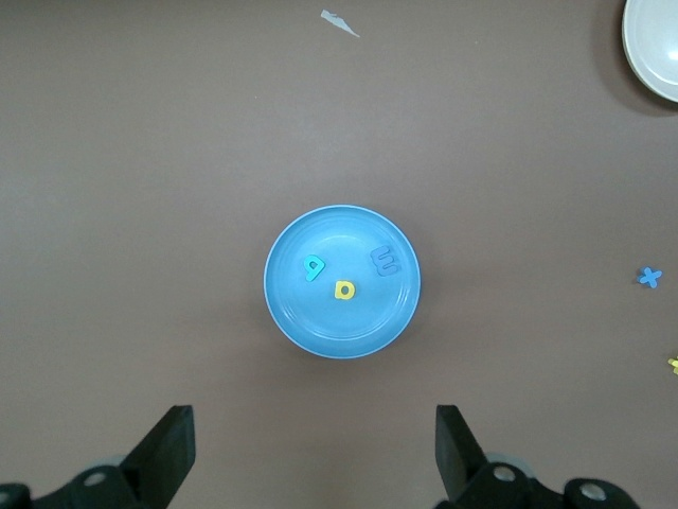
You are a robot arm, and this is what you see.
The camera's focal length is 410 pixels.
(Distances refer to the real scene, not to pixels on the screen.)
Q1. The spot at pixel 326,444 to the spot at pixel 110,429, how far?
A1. About 0.301m.

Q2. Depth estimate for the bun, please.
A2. Bun not found.

